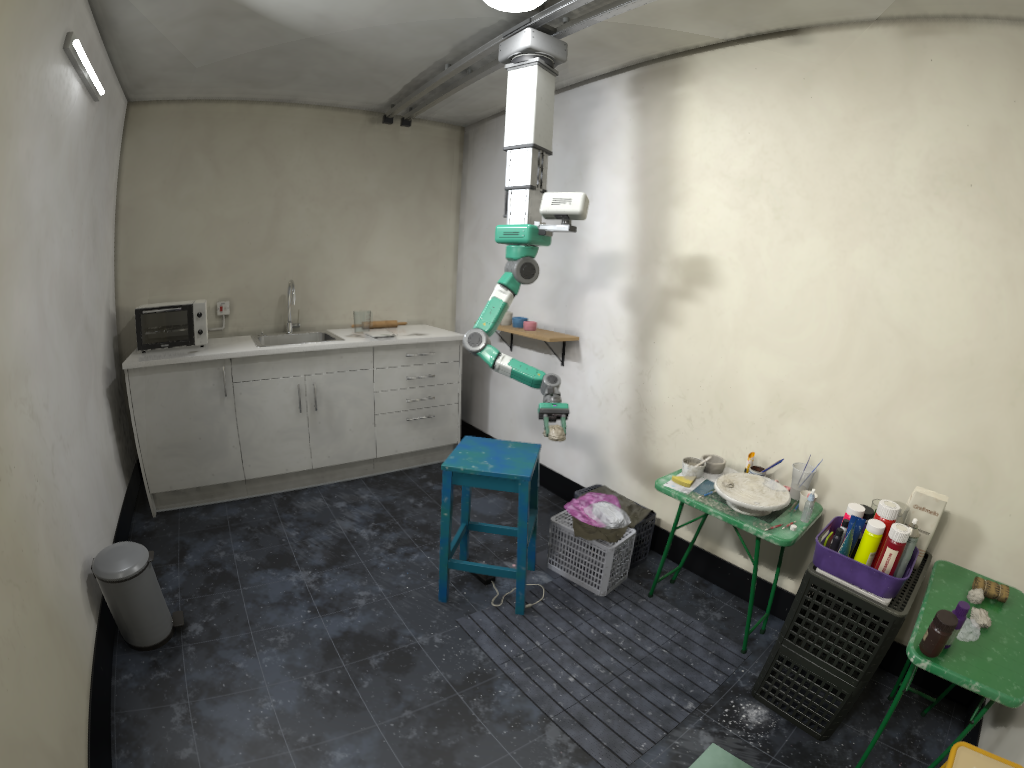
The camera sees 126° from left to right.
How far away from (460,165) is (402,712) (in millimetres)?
3499

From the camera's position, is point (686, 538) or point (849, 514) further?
point (686, 538)

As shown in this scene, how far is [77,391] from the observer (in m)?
1.396

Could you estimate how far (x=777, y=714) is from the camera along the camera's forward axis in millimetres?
1151

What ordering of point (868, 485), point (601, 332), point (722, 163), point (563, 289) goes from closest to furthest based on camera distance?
point (868, 485), point (722, 163), point (601, 332), point (563, 289)

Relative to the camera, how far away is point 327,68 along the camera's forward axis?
204.2 centimetres

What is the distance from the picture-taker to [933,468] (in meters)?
1.138

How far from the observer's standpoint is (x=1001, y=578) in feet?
2.859

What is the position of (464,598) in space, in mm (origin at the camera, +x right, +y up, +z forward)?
(-203, -917, 1849)

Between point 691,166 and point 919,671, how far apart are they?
93.43 inches

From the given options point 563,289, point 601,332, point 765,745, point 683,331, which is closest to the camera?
point 765,745

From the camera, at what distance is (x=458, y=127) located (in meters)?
3.265

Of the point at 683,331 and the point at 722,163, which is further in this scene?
the point at 683,331

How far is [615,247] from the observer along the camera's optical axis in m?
2.274

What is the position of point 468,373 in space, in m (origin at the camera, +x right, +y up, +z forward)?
(-0.335, 0.081, 3.586)

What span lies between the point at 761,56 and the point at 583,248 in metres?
1.378

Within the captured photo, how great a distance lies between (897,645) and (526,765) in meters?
1.479

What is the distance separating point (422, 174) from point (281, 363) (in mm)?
1771

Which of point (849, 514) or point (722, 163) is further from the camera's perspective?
point (722, 163)

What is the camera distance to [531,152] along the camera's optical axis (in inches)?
67.56

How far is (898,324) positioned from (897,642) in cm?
123.3

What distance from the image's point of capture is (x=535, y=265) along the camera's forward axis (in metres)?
1.874

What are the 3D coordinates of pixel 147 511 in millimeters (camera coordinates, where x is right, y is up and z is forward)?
(-2156, -754, 2105)
